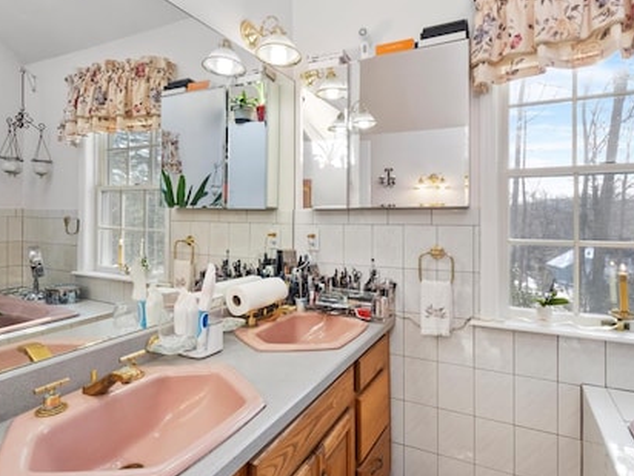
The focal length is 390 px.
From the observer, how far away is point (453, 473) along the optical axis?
184 cm

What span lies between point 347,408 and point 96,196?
112 cm

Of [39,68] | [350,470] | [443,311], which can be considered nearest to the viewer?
[39,68]

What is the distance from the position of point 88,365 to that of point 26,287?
0.89 feet

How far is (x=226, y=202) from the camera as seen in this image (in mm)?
1827

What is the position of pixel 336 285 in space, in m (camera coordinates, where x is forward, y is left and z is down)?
(1.98, -0.11, 0.24)

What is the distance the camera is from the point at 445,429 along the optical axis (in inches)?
72.9

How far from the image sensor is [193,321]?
1.33m

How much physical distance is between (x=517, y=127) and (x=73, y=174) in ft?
5.79

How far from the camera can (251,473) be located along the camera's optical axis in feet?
2.91

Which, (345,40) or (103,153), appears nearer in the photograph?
(103,153)

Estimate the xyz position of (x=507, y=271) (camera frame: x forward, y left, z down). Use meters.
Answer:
(1.74, -0.87, 0.15)

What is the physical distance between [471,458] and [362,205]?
1.27 meters

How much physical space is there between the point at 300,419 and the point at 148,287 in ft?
2.29

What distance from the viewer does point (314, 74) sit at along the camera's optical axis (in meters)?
1.99

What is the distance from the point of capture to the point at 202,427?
107 centimetres

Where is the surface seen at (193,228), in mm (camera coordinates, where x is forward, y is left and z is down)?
(1624, 504, -44)

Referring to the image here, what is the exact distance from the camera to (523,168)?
170 cm

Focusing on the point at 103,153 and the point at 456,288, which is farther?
the point at 456,288

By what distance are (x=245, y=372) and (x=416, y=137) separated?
1231 millimetres

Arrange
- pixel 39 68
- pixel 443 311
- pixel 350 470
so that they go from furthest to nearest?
pixel 443 311 > pixel 350 470 > pixel 39 68

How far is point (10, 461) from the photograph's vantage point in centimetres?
78

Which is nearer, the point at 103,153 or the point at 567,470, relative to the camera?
the point at 103,153
